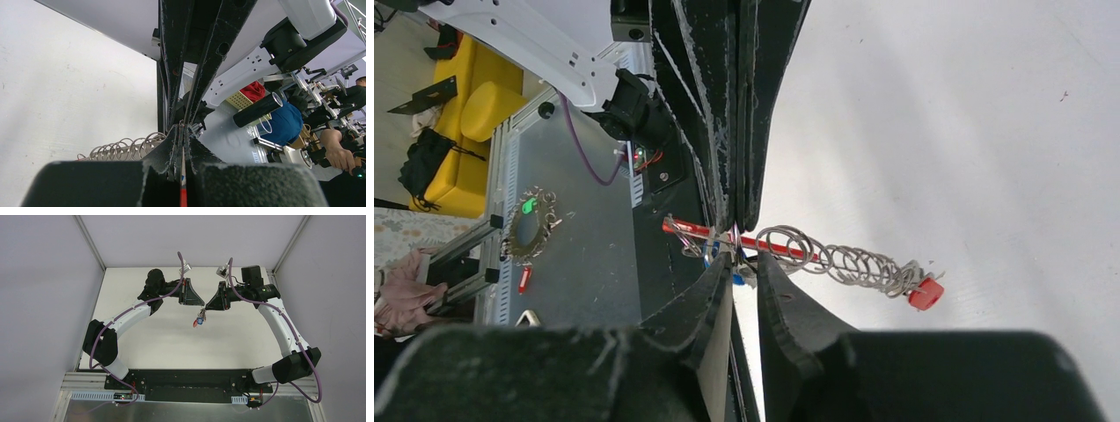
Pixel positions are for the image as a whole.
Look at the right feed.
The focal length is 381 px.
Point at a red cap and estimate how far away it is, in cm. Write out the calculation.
Position in the image: (925, 294)
Endpoints: (913, 307), (937, 282)
Size in the image = sqrt((937 - 913)^2 + (307 - 282)^2) = 35 px
Physical size: about 3.3 cm
Depth = focal length * physical size / size in the image = 381 * 3.3 / 35 = 35.9 cm
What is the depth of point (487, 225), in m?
0.820
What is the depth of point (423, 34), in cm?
266.7
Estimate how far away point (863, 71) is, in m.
0.490
